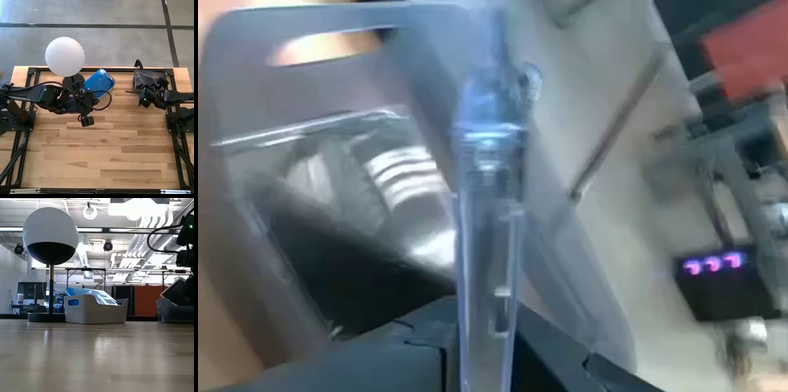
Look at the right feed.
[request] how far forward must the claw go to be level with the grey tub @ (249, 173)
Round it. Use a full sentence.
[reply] The along-axis distance from the fingertips to the grey tub @ (249, 173) works out to 8 centimetres.
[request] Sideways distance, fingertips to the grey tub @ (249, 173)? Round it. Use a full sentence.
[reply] With respect to the gripper tips, the lateral displacement of the grey tub @ (249, 173) is 9 centimetres to the left.
